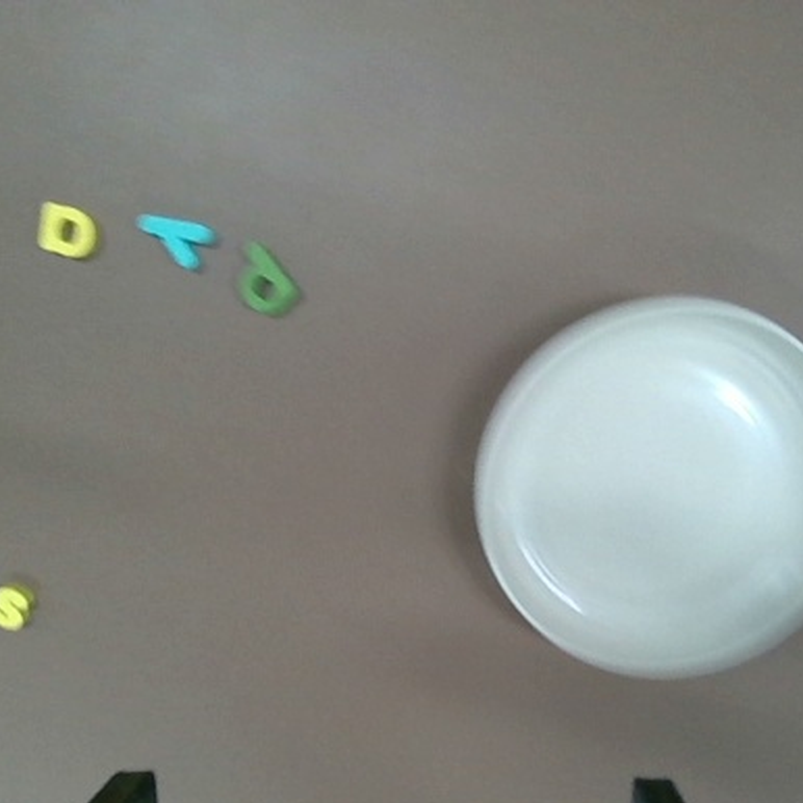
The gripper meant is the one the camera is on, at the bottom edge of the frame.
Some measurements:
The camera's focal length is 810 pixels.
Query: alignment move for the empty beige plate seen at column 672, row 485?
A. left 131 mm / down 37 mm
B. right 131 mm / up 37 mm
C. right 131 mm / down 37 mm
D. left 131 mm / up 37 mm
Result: B
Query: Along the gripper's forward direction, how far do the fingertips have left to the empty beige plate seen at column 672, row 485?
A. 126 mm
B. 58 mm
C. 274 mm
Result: C
